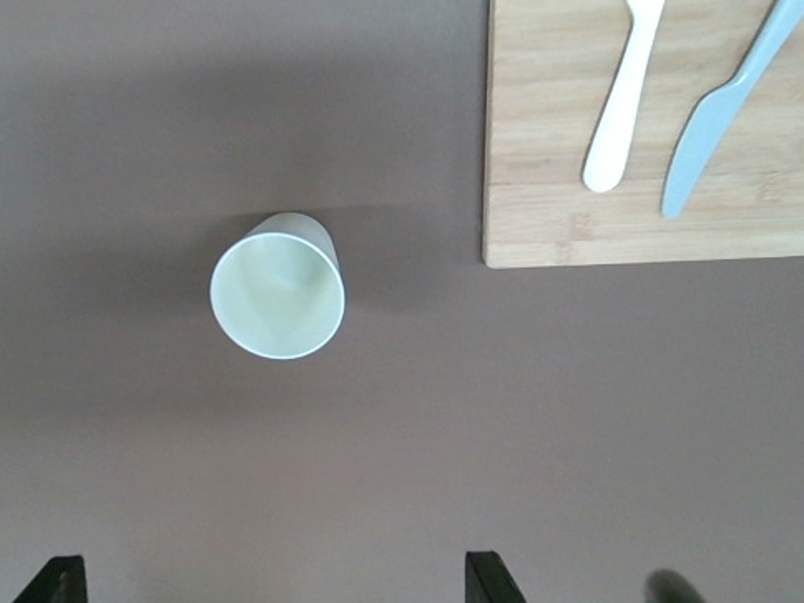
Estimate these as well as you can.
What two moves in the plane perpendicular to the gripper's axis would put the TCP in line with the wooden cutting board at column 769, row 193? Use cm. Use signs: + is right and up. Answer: 28.9, 11.5
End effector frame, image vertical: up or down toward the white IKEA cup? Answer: up
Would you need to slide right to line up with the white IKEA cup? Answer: nope
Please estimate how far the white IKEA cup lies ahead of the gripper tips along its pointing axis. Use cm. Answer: 28.7
